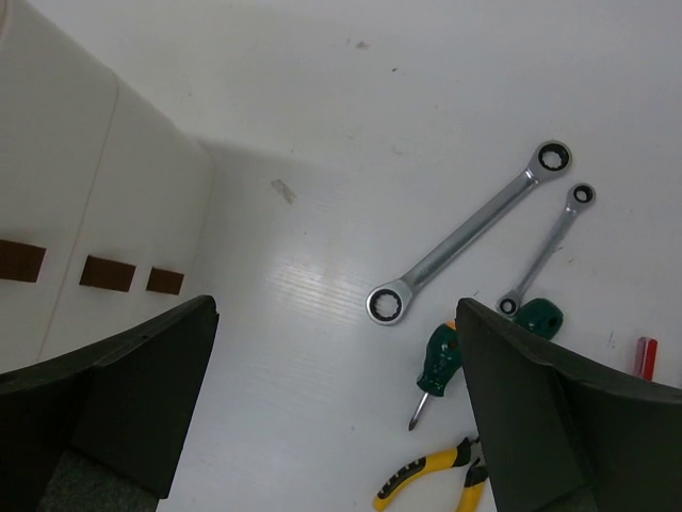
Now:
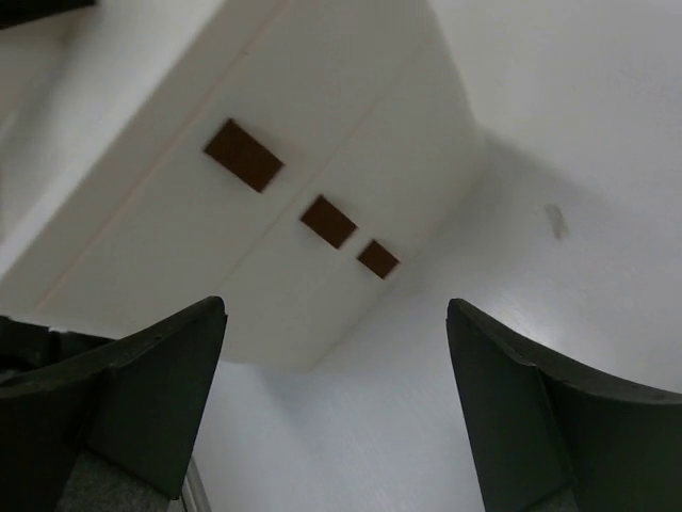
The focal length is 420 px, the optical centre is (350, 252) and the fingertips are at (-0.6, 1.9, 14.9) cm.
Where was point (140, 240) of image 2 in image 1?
out of view
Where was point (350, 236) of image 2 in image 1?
[133, 276]
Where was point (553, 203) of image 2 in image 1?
[275, 178]
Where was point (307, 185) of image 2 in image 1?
[72, 254]
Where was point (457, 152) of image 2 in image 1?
[184, 167]
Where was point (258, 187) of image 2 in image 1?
[31, 278]
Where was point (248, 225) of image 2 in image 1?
[36, 313]
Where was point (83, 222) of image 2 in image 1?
out of view
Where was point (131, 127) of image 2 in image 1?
out of view
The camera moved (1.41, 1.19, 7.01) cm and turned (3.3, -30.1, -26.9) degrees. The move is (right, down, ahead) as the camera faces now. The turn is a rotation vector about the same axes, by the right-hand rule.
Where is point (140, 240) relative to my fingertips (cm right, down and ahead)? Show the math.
Same point in image 1: out of view, so can't triangulate
Depth ≈ 20.3 cm
Right of the camera ≈ -10.3 cm
Down from the camera ≈ -0.6 cm
From the fingertips = (right, down, depth) - fingertips = (-10.3, -0.6, 20.3) - (-0.6, 1.9, 14.9) = (-9.7, -2.5, 5.4) cm
Would the fingertips close on that exact spot? no
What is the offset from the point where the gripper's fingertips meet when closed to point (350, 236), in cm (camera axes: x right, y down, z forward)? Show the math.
Same point in image 1: (133, 276)
Lens distortion: small, but the shift is too small to rely on once the turn is undone
Depth ≈ 28.5 cm
Right of the camera = (x - centre x) * depth / focal length = (350 - 350) * 28.5 / 420 = 0.0 cm
Down from the camera = (y - centre y) * depth / focal length = (236 - 252) * 28.5 / 420 = -1.1 cm
From the fingertips = (right, down, depth) - fingertips = (0.0, -1.1, 28.5) - (-0.6, 1.9, 14.9) = (0.6, -3.0, 13.6) cm
Would the fingertips close on that exact spot? no
